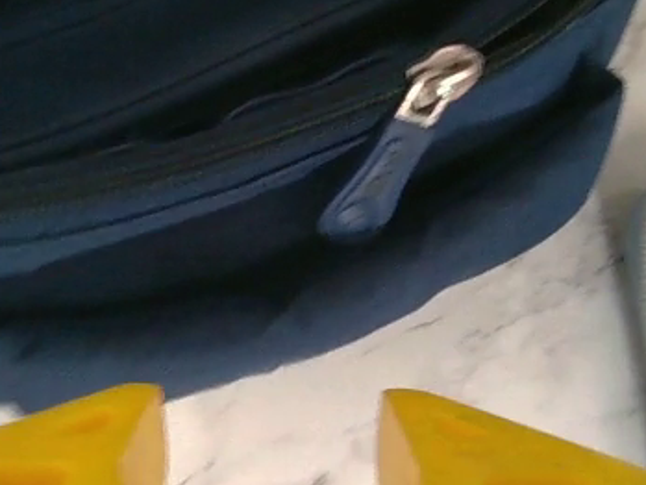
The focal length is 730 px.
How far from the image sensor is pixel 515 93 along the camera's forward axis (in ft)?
0.485

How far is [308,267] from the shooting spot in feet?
0.460

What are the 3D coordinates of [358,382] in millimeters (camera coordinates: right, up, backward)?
(9, -38, -202)

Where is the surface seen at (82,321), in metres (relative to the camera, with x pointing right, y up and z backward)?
(-0.043, -0.014, -0.128)

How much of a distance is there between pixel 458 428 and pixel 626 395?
16.1 cm

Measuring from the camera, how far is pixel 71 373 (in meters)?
0.127

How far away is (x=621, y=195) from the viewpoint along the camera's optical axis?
0.237m

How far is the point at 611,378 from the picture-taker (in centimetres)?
22.2

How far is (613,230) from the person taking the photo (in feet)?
0.765

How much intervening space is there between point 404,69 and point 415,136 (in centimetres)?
1.2

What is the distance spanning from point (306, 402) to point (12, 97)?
10.9 cm

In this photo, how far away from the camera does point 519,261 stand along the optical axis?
0.730 ft

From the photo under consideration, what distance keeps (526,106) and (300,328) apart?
67 mm

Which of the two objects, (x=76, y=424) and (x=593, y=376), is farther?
(x=593, y=376)

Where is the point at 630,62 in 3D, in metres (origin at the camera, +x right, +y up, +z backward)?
(0.103, 0.061, -0.249)

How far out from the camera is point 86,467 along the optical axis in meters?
0.069

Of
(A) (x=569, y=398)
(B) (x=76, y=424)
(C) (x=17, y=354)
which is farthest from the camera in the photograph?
(A) (x=569, y=398)

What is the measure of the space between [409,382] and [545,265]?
0.056 metres

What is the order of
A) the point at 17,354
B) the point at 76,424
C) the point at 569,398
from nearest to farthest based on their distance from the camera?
1. the point at 76,424
2. the point at 17,354
3. the point at 569,398

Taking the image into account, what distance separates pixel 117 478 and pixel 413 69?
0.089 meters

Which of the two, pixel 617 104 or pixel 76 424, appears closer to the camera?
pixel 76 424

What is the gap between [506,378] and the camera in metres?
0.214

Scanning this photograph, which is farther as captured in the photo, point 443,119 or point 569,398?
point 569,398
